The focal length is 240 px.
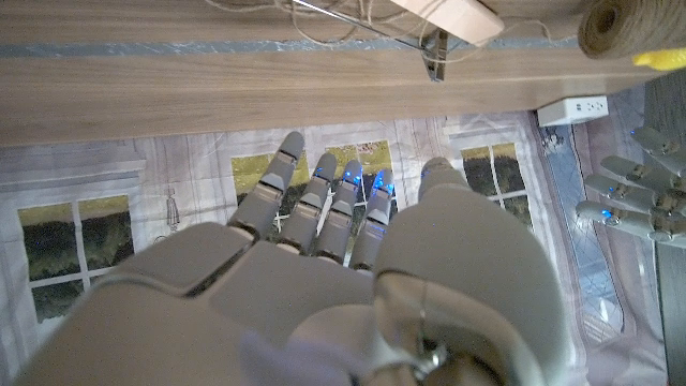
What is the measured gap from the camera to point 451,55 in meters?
0.324

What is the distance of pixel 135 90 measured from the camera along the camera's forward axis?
297mm

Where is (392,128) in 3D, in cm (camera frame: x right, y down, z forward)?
(10.8, -16.1, 56.5)

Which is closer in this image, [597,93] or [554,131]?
[597,93]

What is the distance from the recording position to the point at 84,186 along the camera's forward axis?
440mm

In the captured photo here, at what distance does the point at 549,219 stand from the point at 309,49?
2.348 ft

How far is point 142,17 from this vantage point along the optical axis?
0.652 ft

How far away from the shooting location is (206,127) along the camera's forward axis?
44.4cm

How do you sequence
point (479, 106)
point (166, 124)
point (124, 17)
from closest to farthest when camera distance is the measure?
point (124, 17), point (166, 124), point (479, 106)

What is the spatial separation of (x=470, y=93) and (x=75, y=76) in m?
0.580

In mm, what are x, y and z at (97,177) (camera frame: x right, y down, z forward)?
(-466, -42, 444)

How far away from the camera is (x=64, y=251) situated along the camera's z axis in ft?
1.421

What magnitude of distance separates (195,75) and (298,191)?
0.868 ft

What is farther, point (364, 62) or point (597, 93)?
point (597, 93)

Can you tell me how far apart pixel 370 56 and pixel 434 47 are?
8.1cm

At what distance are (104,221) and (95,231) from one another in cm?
2.1

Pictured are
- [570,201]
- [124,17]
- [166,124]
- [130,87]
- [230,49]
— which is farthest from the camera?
[570,201]

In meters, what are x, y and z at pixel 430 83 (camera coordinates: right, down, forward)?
(0.139, -0.184, 0.400)

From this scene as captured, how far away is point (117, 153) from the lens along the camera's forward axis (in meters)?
0.452

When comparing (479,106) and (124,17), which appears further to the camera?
(479,106)

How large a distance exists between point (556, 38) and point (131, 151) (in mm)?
719

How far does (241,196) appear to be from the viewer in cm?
48.9

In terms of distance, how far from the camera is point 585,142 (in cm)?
69.6
